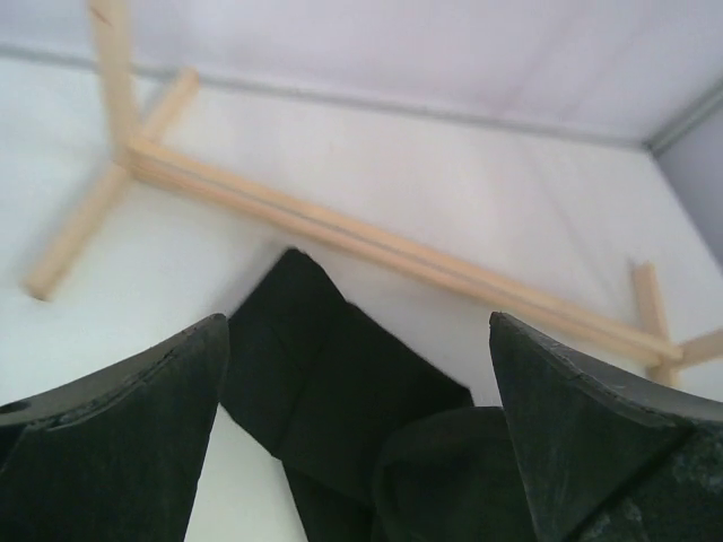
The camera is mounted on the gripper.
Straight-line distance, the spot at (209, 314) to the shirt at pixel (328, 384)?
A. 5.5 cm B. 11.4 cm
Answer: B
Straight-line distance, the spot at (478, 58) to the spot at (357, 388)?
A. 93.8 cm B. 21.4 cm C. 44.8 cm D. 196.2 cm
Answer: C
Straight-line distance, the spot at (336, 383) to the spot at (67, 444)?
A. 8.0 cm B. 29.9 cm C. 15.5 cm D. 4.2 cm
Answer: B
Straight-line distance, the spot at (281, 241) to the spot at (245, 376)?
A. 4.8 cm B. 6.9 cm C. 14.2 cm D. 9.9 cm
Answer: C
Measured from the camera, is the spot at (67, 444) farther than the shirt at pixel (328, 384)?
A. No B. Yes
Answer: A
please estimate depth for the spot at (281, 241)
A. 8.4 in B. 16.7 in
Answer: B
